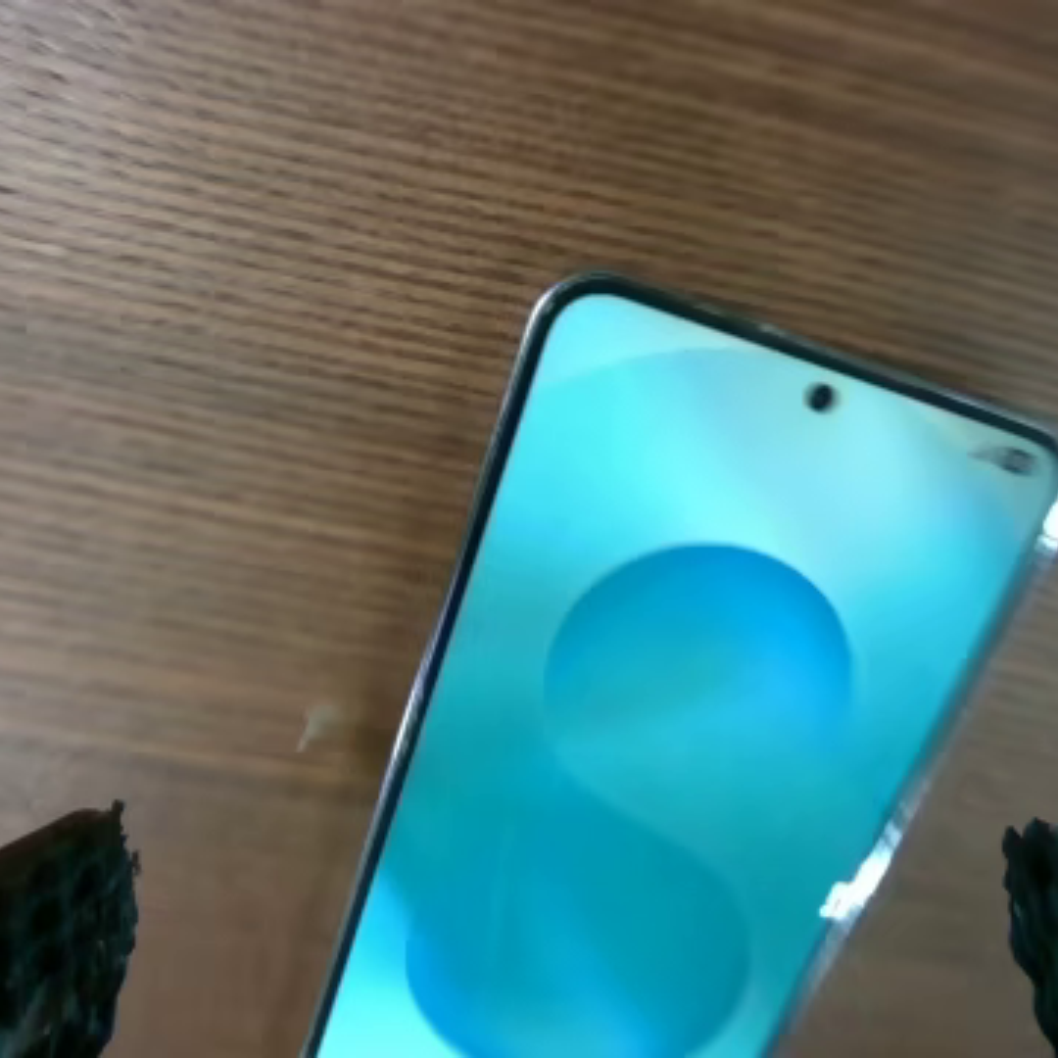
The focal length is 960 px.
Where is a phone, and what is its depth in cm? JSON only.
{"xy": [771, 527], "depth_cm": 12.0}
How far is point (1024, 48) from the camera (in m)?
0.110
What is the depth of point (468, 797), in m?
0.132
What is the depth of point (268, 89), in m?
0.108
